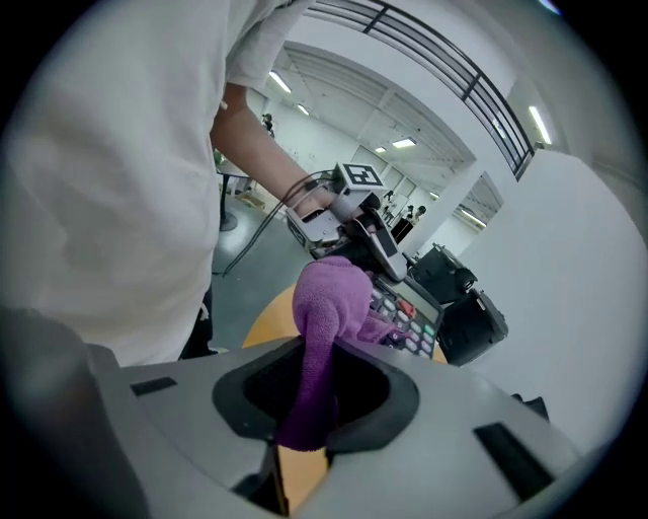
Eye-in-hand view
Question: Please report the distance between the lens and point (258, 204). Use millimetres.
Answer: About 2399 millimetres

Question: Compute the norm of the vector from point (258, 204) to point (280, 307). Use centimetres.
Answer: About 242.8 centimetres

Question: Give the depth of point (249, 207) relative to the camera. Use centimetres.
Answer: About 218.7 centimetres

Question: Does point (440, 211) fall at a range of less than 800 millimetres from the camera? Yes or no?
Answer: No

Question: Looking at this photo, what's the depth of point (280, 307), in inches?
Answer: About 17.8 inches

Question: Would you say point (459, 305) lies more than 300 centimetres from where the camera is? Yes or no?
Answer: No

